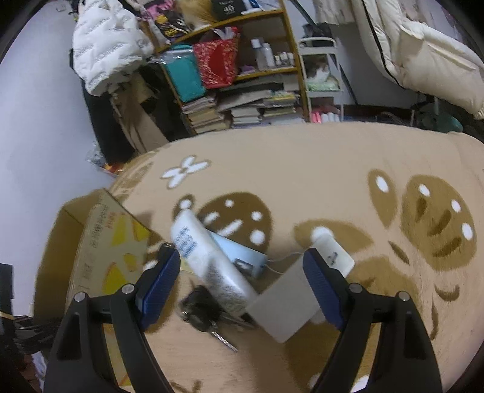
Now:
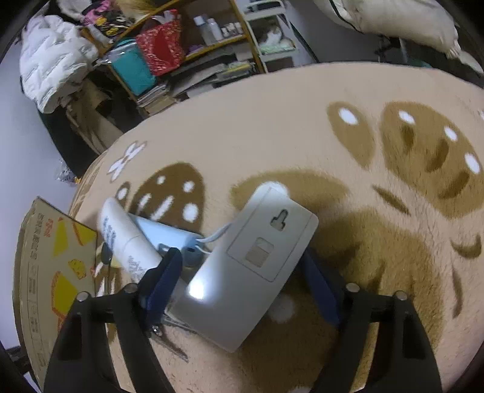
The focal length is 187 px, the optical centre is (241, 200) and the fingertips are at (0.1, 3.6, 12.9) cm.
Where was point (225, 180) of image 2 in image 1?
[289, 219]
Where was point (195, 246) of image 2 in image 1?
[264, 264]
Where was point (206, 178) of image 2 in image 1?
[272, 213]
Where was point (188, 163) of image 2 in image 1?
[256, 195]
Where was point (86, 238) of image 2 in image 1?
[142, 236]
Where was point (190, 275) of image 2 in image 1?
[260, 286]
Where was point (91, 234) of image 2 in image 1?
[145, 232]
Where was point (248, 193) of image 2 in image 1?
[306, 232]
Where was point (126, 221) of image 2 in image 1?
[206, 235]
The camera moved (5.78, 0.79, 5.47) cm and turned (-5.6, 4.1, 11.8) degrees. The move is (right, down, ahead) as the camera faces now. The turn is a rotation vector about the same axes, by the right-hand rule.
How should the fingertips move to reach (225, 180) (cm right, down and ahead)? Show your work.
In image 1: (289, 219)
Lens distortion: small
Without the rotation = (289, 219) rotated by (5.6, -4.1, -11.8) degrees = (276, 192)
Shift in x = 276 - 225 = 51 px
Pixels from centre = 276 - 241 = 35 px
Depth = (focal length × move right - pixels from centre × move ahead) / shift = (187 × 5.78 - 35 × 5.47) / 51 = (1080.86 - 191.45) / 51 = 889.41 / 51 = 17.4 cm
Right of the camera = (x - centre x) × depth / focal length = (225 - 241) × 17.4 / 187 = -1.5 cm
Down from the camera = (y - centre y) × depth / focal length = (180 - 200) × 17.4 / 187 = -1.9 cm
Offset = (right, down, depth) - fingertips = (-1.5, -1.9, 17.4) - (0.1, 3.6, 12.9) = (-1.6, -5.5, 4.5) cm
Between the fingers? no
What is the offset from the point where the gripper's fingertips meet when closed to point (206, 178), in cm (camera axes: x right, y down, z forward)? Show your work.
In image 1: (272, 213)
Lens distortion: small
Without the rotation = (272, 213) rotated by (5.6, -4.1, -11.8) degrees = (259, 190)
Shift in x = 259 - 206 = 53 px
Pixels from centre = 259 - 241 = 18 px
Depth = (focal length × move right - pixels from centre × move ahead) / shift = (187 × 5.78 - 18 × 5.47) / 53 = (1080.86 - 98.46) / 53 = 982.4 / 53 = 18.5 cm
Right of the camera = (x - centre x) × depth / focal length = (206 - 241) × 18.5 / 187 = -3.5 cm
Down from the camera = (y - centre y) × depth / focal length = (178 - 200) × 18.5 / 187 = -2.2 cm
Offset = (right, down, depth) - fingertips = (-3.5, -2.2, 18.5) - (0.1, 3.6, 12.9) = (-3.6, -5.8, 5.6) cm
Between the fingers? no
